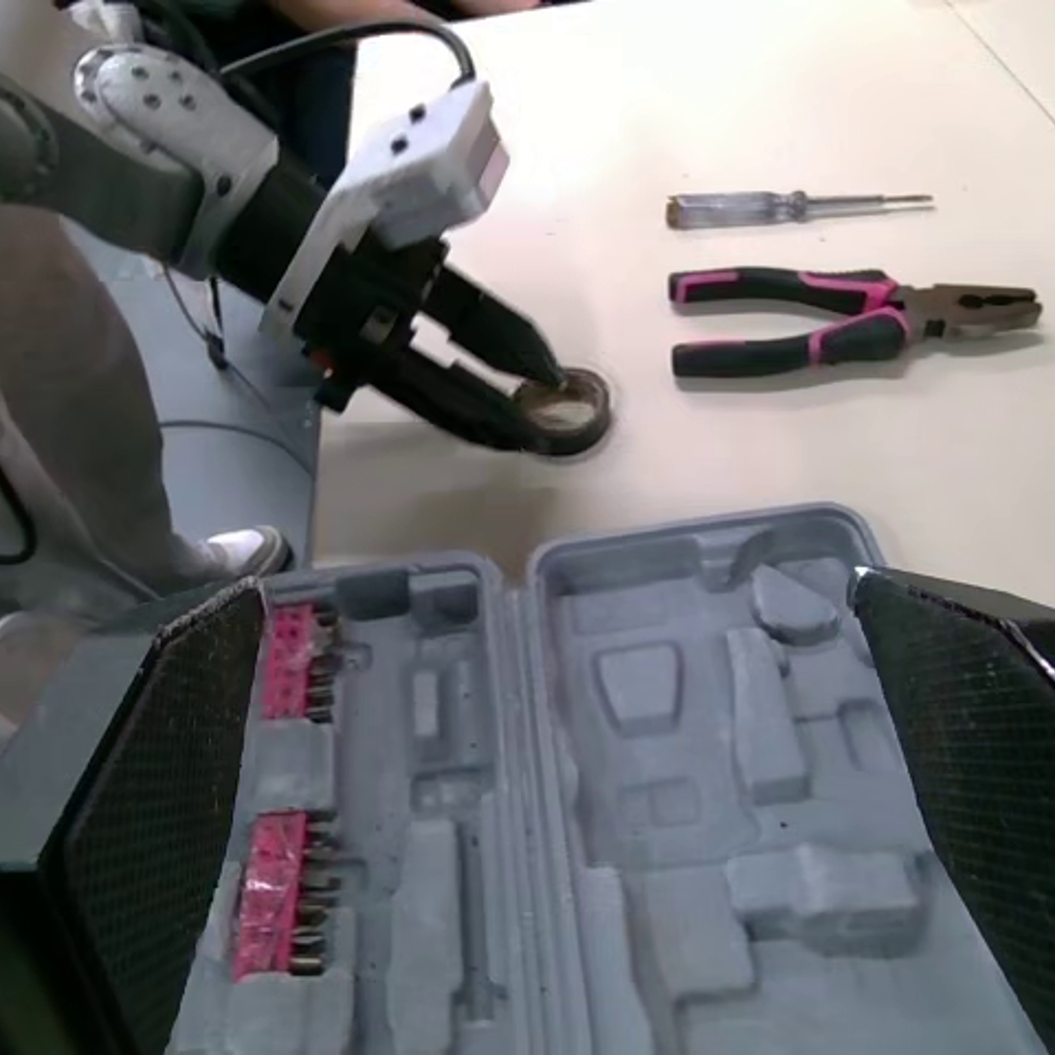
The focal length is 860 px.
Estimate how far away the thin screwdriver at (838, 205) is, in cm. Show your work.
Actual size ≈ 13.4 cm
Opposite edges: (666, 212), (932, 202)
Size in pixels = √((932 − 666)² + (212 − 202)²) = 266 px
Distance from the camera = focal length × actual size / size in pixels = 860 × 13.4 / 266 = 43.3 cm
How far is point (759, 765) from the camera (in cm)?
26.3
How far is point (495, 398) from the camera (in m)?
0.336
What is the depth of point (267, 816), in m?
0.268
